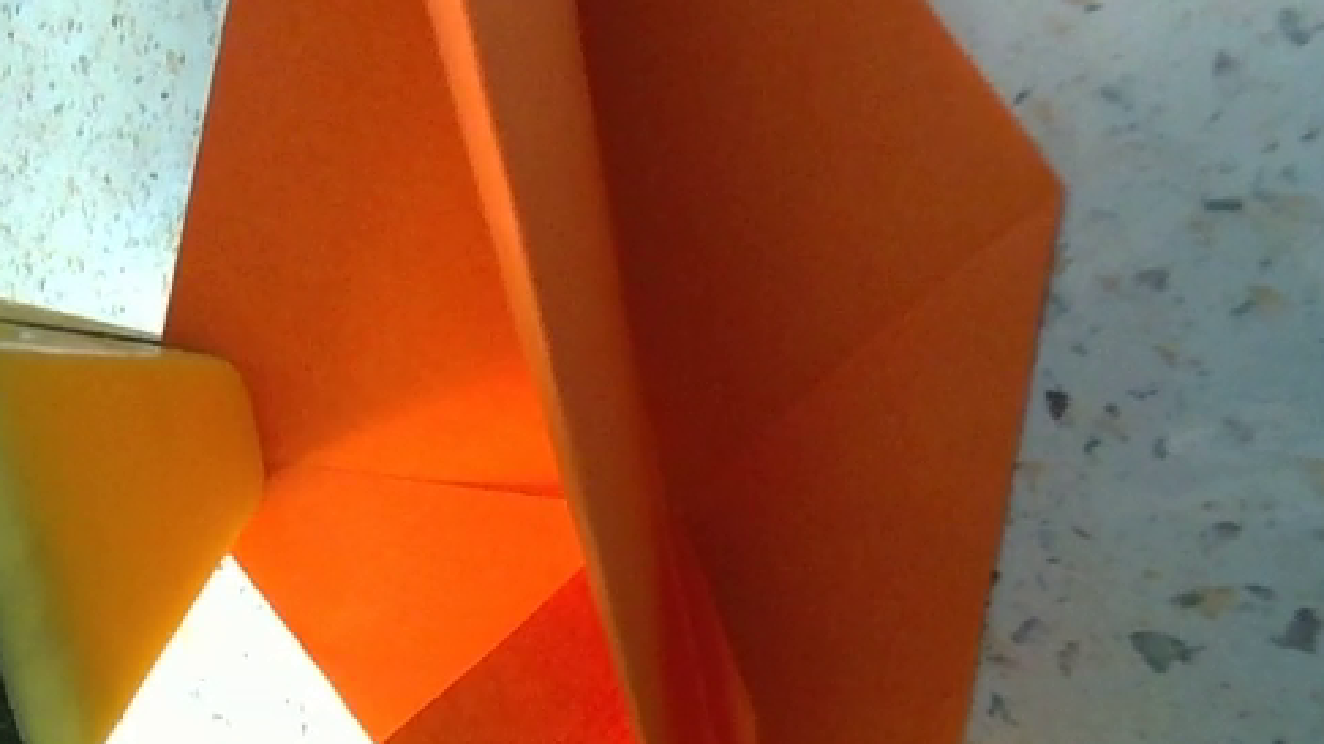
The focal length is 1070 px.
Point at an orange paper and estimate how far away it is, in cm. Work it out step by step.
Location: (619, 233)
Endpoints: (242, 371), (1000, 513)
Size in pixels = sqrt((1000 - 242)^2 + (513 - 371)^2) = 771 px
Real size ≈ 7.5 cm
Depth = focal length * real size / size in pixels = 1070 * 7.5 / 771 = 10.4 cm
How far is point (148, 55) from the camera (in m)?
0.196
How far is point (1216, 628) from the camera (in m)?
0.081
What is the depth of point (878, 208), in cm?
9.3
